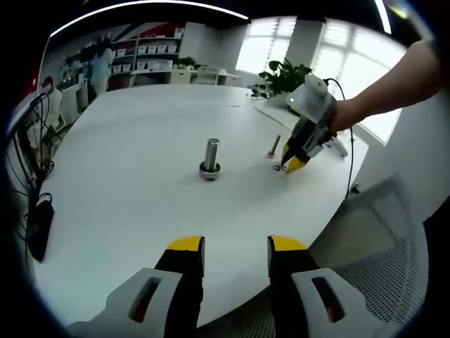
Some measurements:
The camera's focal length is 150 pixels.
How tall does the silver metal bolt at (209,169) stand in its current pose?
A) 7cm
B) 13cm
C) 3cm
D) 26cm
A
